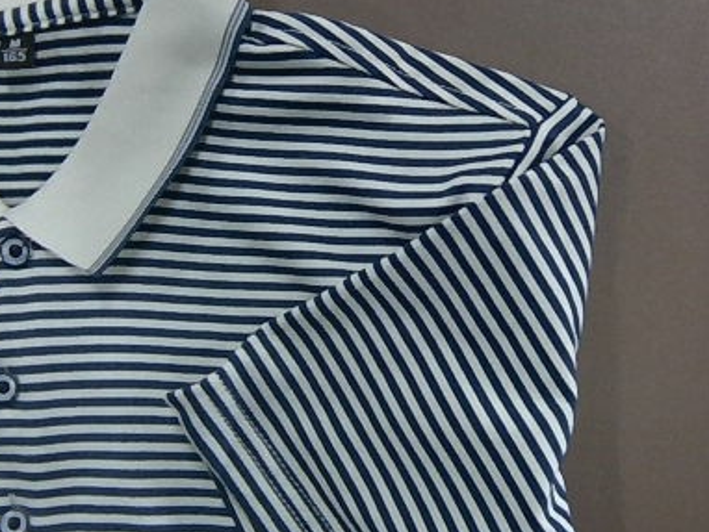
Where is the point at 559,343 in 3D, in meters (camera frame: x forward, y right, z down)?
(0.275, 0.067, 0.025)

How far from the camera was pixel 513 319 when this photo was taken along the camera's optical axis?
0.280m

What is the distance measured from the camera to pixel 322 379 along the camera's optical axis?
301mm

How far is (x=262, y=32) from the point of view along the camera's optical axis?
1.018 ft

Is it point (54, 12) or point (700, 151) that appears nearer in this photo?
point (700, 151)

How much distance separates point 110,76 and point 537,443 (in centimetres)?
20.2

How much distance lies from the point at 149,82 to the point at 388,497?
0.559 feet

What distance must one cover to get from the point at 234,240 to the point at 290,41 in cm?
7.3

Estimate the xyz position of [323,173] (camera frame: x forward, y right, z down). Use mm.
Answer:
(306, -11, -33)

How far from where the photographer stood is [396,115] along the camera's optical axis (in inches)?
11.79

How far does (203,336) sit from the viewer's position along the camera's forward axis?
31.3 cm

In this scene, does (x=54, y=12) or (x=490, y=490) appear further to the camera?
(x=54, y=12)

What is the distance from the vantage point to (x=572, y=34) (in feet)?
0.959

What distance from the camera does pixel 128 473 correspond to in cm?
31.2

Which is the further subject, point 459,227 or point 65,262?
point 65,262

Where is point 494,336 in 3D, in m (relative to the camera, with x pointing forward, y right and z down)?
(0.283, 0.047, 0.024)

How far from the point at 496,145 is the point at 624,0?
0.068m

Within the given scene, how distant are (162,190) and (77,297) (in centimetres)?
5.1

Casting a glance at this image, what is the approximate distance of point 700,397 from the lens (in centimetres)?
27.7

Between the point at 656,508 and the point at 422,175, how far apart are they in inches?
5.36

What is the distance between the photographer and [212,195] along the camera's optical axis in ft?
1.034
